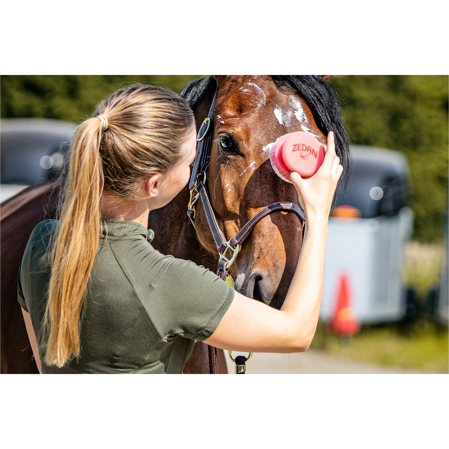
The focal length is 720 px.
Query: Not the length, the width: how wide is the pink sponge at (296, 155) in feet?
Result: 0.4 ft.
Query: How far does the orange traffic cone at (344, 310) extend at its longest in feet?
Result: 1.4 ft.
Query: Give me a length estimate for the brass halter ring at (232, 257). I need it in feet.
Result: 0.2 ft.
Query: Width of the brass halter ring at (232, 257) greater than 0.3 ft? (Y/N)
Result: N.
